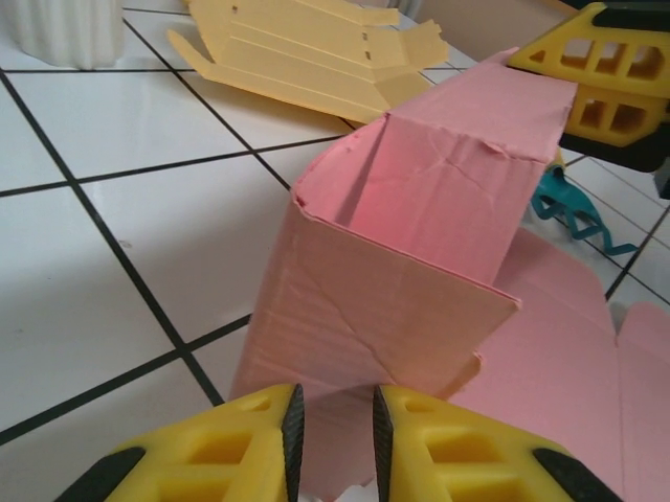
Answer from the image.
### Which is closest to the camera between the surface at <488, 324> and the surface at <621, 338>?
the surface at <488, 324>

### Can you tell how far the surface at <226, 269> is from the camera? Use inches.
7.1 inches

### When you look at this picture and think about how far things are from the camera, which would you say is nearer, the surface at <313, 71> or the surface at <169, 289>?
the surface at <169, 289>

### Would the surface at <83, 93> be more than 20 inches from the camera in this shot?
no

### Work out how far the surface at <50, 336> is from the camera's viewpoint. Use inches.
5.4 inches

